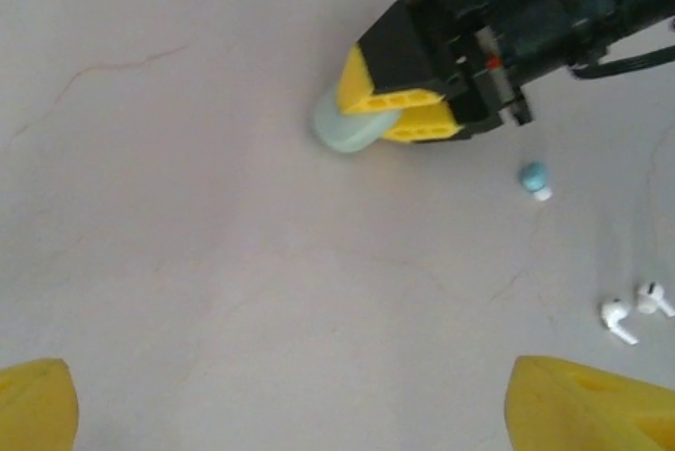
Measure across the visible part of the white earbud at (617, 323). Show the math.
Physical size ≈ 2.7 cm
Edge pixels: (612, 299), (621, 339)
Apparent size = √((621 - 612)² + (339 - 299)²) = 41 px
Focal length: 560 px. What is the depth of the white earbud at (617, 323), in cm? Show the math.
Distance = focal length × physical size / apparent size = 560 × 2.7 / 41 = 36.9 cm
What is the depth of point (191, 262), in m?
0.303
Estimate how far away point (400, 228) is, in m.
0.352
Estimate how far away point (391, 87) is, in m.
0.300
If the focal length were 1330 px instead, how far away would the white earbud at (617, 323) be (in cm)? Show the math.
Distance = focal length × physical size / apparent size = 1330 × 2.7 / 41 = 87.6 cm
